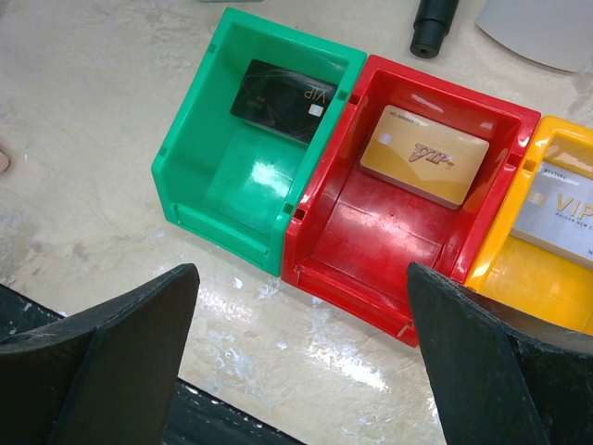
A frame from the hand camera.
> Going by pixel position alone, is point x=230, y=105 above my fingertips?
Yes
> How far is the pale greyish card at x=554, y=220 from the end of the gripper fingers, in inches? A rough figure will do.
9 in
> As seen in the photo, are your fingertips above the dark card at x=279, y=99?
No
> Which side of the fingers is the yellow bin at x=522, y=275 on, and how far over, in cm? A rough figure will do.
Right by 18 cm
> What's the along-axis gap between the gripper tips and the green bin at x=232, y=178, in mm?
181 mm
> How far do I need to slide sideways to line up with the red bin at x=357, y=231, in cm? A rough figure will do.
Right by 5 cm
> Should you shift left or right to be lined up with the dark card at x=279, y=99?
Left
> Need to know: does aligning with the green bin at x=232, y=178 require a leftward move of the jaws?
Yes
